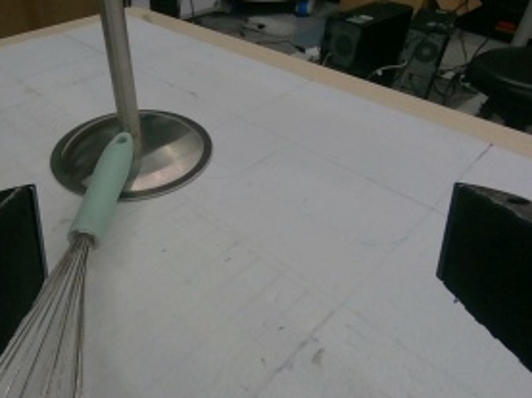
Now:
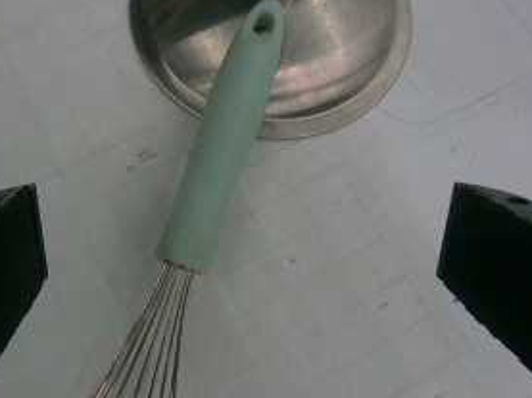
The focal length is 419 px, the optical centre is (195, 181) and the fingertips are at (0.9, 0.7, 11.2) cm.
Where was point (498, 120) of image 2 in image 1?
[271, 168]
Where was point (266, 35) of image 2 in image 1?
[123, 143]
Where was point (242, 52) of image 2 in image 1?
[111, 150]
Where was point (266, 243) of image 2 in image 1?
[145, 245]
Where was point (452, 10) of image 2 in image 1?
[233, 135]
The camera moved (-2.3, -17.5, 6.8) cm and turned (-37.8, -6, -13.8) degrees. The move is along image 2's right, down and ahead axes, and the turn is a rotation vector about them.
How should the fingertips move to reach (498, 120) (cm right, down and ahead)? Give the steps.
In image 1: (271, 168)
Lens distortion: small
Corrected for the turn = (271, 168) rotated by (37.8, 6, 13.8) degrees = (389, -133)
Shift in y = -133 - 120 = -253 px
Pixels from centre = -133 - 181 = -314 px
Depth = (focal length × move down - pixels from centre × move ahead) / shift = (419 × (-17.5) - (-314) × 6.8) / (-253) = (-7332.5 - (-2135.2)) / (-253) = -5197.3 / (-253) = 20.5 cm
Right of the camera ≈ 15.0 cm
Down from the camera ≈ -3.1 cm
Offset = (right, down, depth) - fingertips = (15.0, -3.1, 20.5) - (0.9, 0.7, 11.2) = (14.1, -3.8, 9.3) cm
Is that point where the fingertips would close? no
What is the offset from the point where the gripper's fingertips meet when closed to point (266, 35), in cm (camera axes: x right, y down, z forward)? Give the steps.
In image 1: (123, 143)
Lens distortion: small
Corrected for the turn = (123, 143) rotated by (37.8, 6, 13.8) degrees = (208, -223)
Shift in y = -223 - 35 = -258 px
Pixels from centre = -223 - 181 = -404 px
Depth = (focal length × move down - pixels from centre × move ahead) / shift = (419 × (-17.5) - (-404) × 6.8) / (-258) = (-7332.5 - (-2747.2)) / (-258) = -4585.3 / (-258) = 17.8 cm
Right of the camera = (x - centre x) × depth / focal length = (266 - 195) × 17.8 / 419 = 3.0 cm
Down from the camera = (y - centre y) × depth / focal length = (35 - 181) × 17.8 / 419 = -6.2 cm
Offset = (right, down, depth) - fingertips = (3.0, -6.2, 17.8) - (0.9, 0.7, 11.2) = (2.1, -6.9, 6.6) cm
Is that point where the fingertips would close? no
